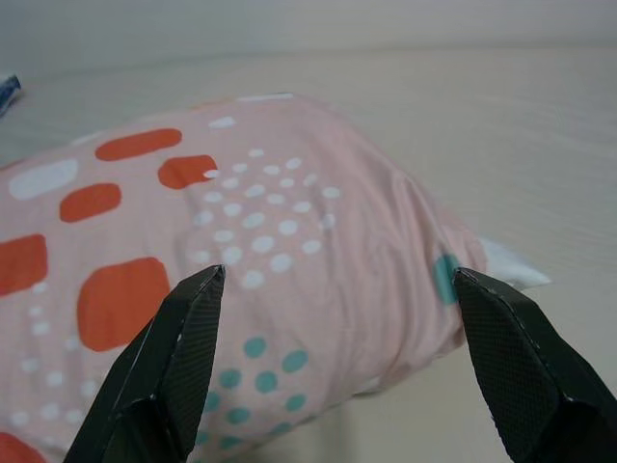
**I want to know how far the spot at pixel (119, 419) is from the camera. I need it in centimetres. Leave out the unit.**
6.1

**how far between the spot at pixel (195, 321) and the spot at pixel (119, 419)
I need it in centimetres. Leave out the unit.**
2.6

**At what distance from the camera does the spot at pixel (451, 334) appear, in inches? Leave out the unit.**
10.8

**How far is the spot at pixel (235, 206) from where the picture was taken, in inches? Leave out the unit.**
11.7

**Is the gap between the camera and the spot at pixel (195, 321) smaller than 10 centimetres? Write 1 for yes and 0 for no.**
1

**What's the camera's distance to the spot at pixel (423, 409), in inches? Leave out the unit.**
12.7

